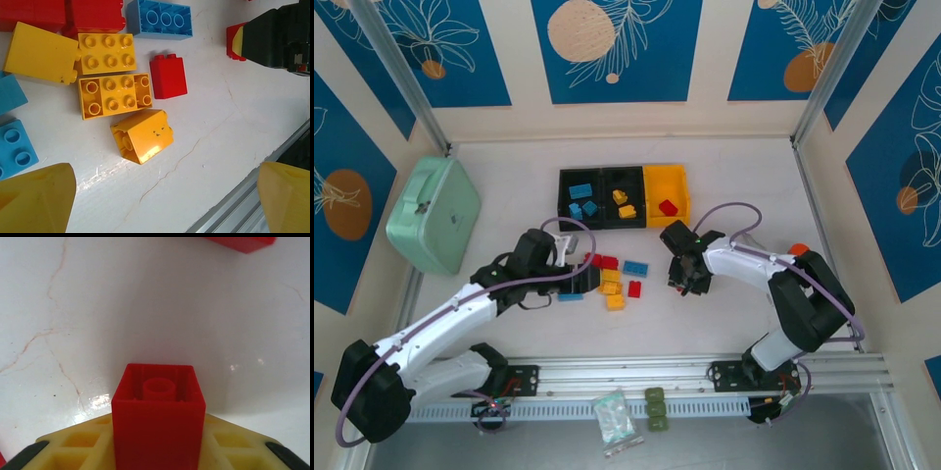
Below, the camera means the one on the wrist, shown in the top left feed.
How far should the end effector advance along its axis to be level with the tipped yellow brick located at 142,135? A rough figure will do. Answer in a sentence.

For the fingertips to be even with the tipped yellow brick located at 142,135, the arm must advance 9 cm.

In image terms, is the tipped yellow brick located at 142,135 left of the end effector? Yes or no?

Yes

